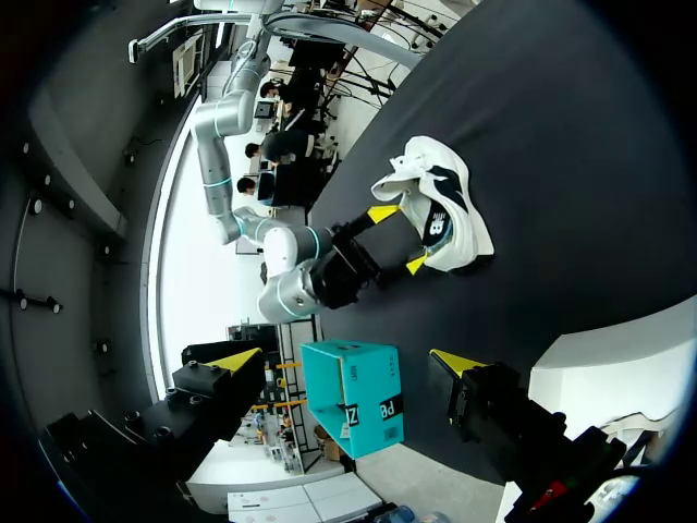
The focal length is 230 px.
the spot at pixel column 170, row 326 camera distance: 248.9 cm.
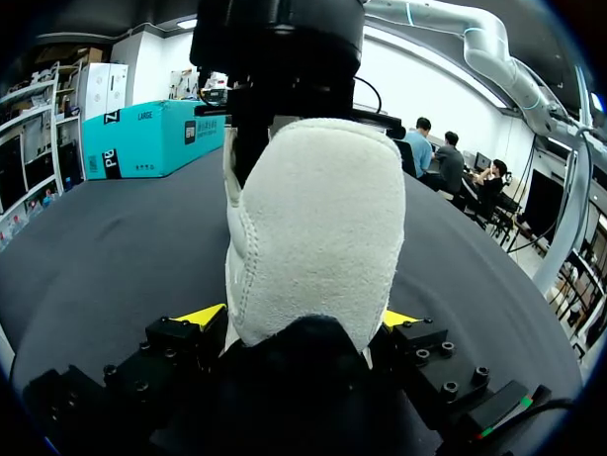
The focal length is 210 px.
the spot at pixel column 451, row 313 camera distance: 14.3 cm.
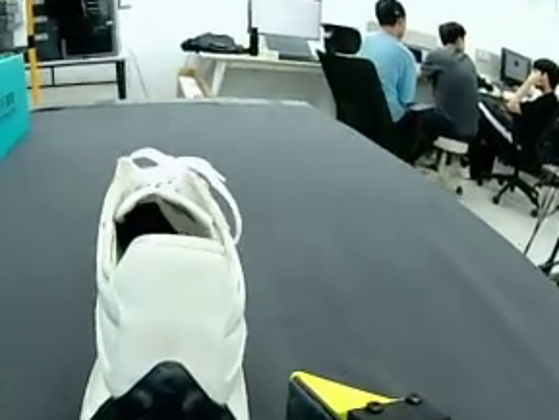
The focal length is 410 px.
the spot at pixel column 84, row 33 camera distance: 227.9 cm.
